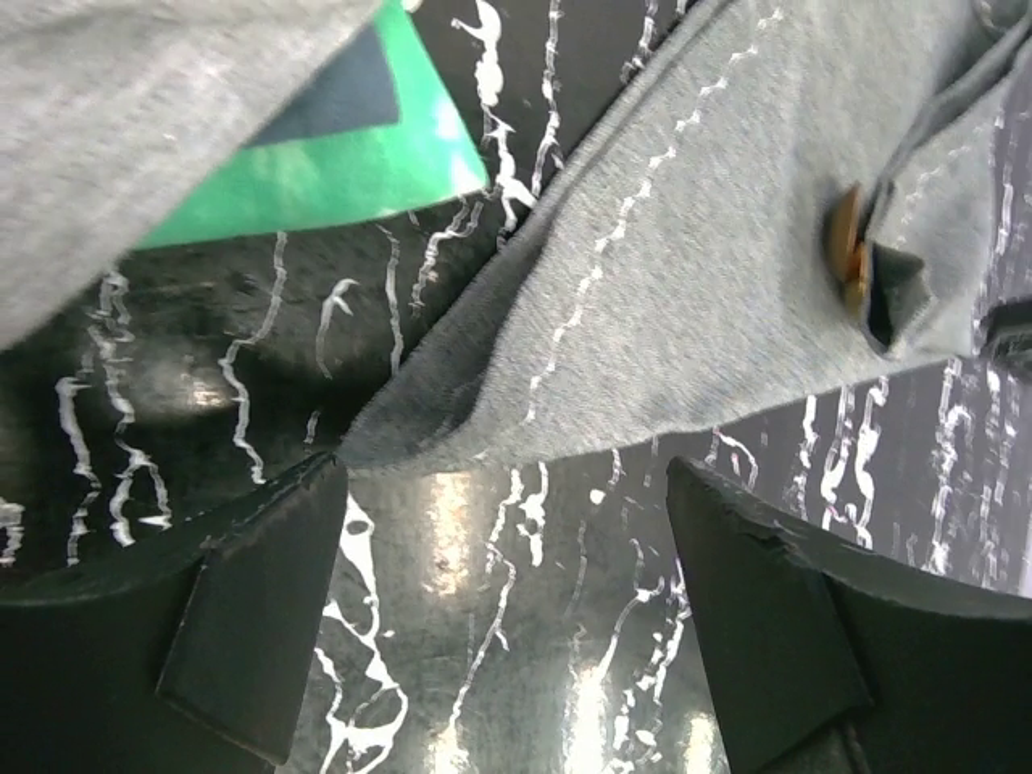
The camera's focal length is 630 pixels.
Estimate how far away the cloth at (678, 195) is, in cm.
25.1
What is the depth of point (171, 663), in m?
0.07
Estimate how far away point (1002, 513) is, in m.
0.57
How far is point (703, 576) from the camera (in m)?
0.12
